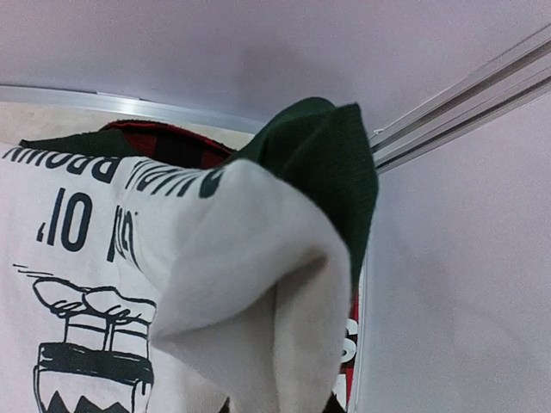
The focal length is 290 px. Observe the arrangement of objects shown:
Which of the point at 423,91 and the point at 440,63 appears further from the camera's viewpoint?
the point at 423,91

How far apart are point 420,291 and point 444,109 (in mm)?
165

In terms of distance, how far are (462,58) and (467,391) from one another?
0.835ft

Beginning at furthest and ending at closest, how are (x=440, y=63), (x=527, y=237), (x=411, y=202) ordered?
(x=411, y=202)
(x=440, y=63)
(x=527, y=237)

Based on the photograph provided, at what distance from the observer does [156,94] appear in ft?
0.748

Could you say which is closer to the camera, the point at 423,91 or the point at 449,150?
the point at 423,91

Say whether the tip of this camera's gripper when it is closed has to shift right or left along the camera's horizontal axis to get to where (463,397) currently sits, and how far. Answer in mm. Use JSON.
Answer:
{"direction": "right", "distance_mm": 148}

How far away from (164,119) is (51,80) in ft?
0.386

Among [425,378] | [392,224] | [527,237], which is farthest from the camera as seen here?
[392,224]

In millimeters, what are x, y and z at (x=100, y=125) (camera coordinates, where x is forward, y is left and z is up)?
(208, 147, 67)

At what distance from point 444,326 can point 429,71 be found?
208 mm

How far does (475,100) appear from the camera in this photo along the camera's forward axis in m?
0.187

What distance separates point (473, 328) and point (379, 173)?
0.655 feet

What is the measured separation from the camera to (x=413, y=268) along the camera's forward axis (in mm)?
259

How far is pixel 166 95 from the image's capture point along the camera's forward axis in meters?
0.230

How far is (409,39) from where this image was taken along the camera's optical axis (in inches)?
6.30

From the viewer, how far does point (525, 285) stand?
14.8 cm

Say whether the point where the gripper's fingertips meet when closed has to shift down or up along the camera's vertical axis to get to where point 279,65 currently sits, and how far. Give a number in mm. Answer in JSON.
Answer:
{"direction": "up", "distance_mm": 155}

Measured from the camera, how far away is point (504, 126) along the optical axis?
0.179 metres

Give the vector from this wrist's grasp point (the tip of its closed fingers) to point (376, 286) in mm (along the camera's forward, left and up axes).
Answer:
(211, -109, -38)

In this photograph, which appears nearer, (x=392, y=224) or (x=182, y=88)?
(x=182, y=88)

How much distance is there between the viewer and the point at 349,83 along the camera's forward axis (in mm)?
213

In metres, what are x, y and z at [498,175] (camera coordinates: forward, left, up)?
(0.184, -0.173, 0.023)

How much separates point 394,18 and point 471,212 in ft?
0.530

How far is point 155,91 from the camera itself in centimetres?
22.5

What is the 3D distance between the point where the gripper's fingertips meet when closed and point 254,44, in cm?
18.2

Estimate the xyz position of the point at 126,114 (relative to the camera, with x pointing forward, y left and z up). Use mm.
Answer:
(221, 128, 78)
